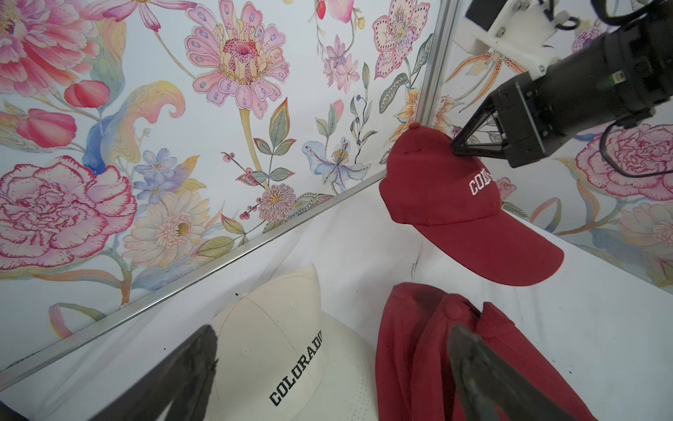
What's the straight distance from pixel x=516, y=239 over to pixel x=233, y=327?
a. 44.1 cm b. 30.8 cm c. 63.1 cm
b.
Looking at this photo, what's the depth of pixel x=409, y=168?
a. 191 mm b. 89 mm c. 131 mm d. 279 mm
d.
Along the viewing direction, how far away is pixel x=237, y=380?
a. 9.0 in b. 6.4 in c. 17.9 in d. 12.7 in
a.
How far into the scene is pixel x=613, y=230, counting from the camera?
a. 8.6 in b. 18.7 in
b.
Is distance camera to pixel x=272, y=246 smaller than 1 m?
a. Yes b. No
a.
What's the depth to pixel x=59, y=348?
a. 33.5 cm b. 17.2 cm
a.
